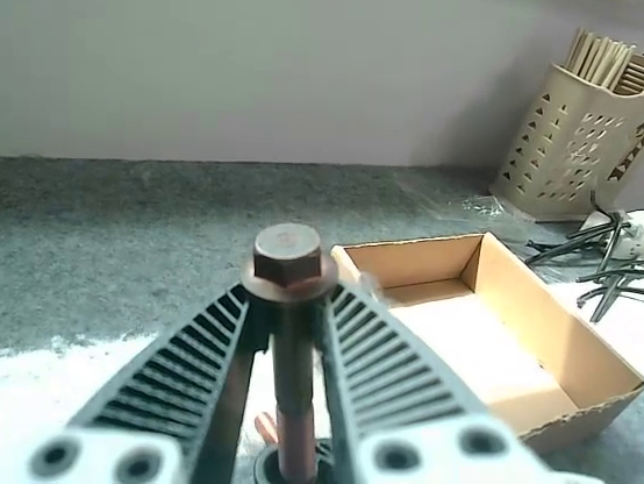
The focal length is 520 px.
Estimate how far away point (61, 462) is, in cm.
7.3
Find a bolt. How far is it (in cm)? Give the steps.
Location: (288, 257)
Opposite edges: (253, 255), (321, 255)
Size in the image = 321 - 253 = 68 px
Physical size ≈ 1.5 cm
Distance from the camera = focal length * physical size / size in the image = 520 * 1.5 / 68 = 11.5 cm
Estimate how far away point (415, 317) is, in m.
0.39
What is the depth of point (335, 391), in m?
0.09
